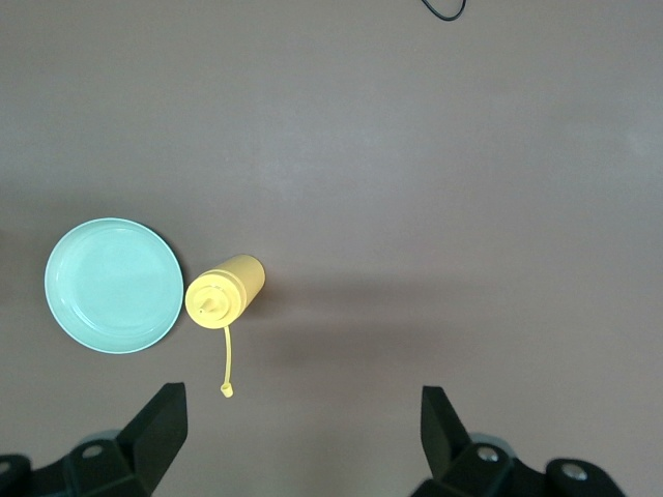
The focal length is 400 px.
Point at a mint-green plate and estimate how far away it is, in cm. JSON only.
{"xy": [114, 284], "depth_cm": 58.7}
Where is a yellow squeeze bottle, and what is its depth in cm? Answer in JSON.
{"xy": [218, 297], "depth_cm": 42.3}
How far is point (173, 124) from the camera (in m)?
0.57
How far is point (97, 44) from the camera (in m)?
0.56
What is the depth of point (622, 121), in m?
0.58
